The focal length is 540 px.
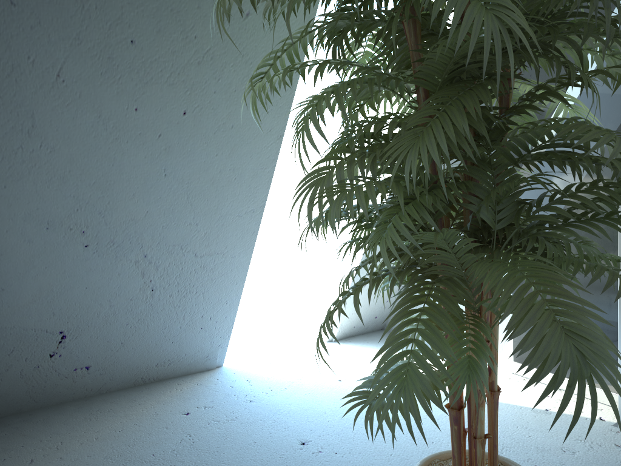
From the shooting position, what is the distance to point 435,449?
192cm

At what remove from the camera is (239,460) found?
1.93 m

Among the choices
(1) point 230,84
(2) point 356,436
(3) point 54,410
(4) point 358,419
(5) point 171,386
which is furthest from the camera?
(5) point 171,386

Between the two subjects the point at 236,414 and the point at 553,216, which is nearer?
the point at 553,216

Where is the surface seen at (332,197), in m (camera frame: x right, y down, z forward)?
(0.04, -0.06, 0.95)

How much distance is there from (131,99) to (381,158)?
3.36ft

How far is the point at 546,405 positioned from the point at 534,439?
1.06 feet

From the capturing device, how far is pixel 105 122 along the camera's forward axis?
5.67 ft

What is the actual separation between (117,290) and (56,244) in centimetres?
37

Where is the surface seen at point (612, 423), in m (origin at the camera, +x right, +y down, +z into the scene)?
(1.16, 0.73, 2.06)

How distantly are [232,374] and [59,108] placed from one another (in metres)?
1.65

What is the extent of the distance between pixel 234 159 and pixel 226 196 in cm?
17

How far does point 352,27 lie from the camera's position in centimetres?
109

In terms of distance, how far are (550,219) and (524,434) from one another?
132 centimetres

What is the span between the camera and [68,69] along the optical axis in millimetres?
1571

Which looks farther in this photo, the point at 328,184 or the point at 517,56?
the point at 517,56

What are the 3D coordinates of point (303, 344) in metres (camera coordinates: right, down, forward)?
(-0.04, 0.67, 3.23)

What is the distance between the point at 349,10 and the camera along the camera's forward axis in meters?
1.24

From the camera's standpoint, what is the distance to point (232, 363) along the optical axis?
9.75 ft

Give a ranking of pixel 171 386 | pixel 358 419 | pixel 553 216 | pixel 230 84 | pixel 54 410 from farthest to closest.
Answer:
1. pixel 171 386
2. pixel 54 410
3. pixel 358 419
4. pixel 230 84
5. pixel 553 216

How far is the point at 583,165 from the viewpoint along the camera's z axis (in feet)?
3.64

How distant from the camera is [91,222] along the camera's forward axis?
6.41 ft

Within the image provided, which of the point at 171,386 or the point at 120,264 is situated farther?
the point at 171,386
